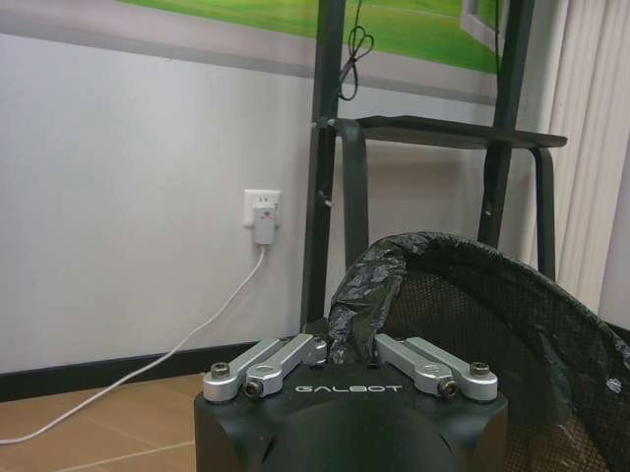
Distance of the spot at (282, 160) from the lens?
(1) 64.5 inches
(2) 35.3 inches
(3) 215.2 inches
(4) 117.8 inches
2
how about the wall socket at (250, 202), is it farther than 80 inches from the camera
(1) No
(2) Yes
1
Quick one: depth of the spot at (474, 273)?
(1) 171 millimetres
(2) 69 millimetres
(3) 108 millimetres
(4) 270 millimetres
4
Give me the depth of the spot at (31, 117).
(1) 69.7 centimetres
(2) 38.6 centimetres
1
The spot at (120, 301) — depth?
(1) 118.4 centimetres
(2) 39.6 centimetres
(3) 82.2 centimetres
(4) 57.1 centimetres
3
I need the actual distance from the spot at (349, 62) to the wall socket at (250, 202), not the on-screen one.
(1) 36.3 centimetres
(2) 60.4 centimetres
1
